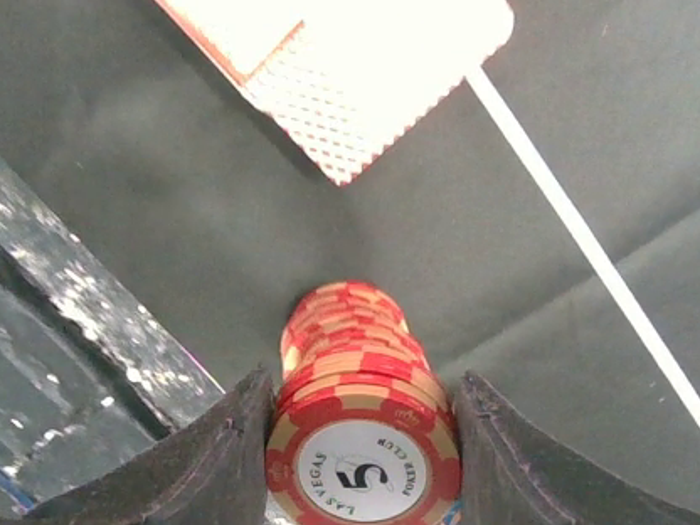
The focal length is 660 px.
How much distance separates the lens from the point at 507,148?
0.20 m

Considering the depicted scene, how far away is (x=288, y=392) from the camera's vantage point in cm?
13.3

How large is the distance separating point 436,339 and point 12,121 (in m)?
0.15

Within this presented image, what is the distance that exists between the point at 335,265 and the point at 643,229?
9.9cm

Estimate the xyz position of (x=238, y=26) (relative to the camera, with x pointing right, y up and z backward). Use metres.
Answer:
(-0.028, 0.060, -0.172)

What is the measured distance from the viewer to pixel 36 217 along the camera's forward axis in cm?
22.8

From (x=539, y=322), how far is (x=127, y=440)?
15.9 centimetres

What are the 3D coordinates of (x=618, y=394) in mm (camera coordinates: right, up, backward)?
(95, -47, -228)

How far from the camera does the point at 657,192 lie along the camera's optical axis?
203 mm

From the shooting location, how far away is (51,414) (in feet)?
0.81

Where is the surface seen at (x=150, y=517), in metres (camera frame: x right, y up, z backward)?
(-0.021, -0.027, -0.068)

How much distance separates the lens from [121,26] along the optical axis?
195 mm

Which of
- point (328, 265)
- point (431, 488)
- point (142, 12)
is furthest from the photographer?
point (328, 265)

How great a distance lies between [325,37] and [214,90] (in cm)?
4.4

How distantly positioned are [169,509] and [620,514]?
5.0 centimetres

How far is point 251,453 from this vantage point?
115 mm

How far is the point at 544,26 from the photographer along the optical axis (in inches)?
7.42

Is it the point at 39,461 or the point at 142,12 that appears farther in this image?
the point at 39,461

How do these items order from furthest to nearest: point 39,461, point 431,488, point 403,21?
1. point 39,461
2. point 403,21
3. point 431,488

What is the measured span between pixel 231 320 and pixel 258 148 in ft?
0.19

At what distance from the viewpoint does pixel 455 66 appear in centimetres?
17.5

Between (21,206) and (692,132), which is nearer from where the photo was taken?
(692,132)

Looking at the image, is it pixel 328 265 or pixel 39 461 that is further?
pixel 39 461
